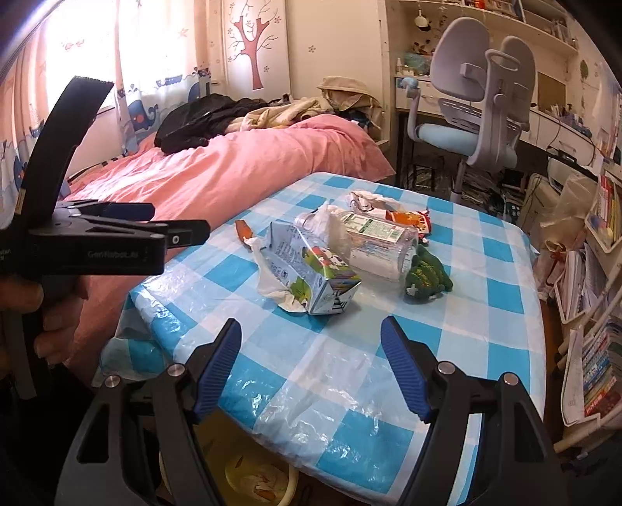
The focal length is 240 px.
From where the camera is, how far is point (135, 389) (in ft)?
0.208

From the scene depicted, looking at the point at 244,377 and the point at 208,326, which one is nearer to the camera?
the point at 244,377

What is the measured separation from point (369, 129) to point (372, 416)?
0.935 metres

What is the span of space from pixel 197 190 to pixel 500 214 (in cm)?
157.9

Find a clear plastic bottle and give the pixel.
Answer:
[373, 241]

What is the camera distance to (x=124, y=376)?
25.0 cm

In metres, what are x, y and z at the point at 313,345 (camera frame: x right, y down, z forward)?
(0.002, 0.075, 0.204)

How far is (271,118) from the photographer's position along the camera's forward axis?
866mm

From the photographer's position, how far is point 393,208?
14.49 inches

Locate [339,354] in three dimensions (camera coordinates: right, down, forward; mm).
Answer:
(24, 80, 195)

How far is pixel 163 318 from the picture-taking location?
0.225 meters

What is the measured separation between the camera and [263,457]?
1.236ft

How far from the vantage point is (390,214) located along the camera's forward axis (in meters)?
0.338

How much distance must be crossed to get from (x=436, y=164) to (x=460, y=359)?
1570 millimetres

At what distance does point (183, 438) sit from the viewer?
0.045 m

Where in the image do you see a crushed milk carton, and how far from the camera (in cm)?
(311, 273), 22.5 cm

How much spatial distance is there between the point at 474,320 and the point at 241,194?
1.362 feet

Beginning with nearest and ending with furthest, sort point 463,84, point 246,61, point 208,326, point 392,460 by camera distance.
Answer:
1. point 392,460
2. point 208,326
3. point 463,84
4. point 246,61

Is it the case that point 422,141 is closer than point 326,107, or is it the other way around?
point 422,141

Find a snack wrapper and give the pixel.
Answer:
(409, 220)

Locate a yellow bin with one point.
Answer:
[256,483]
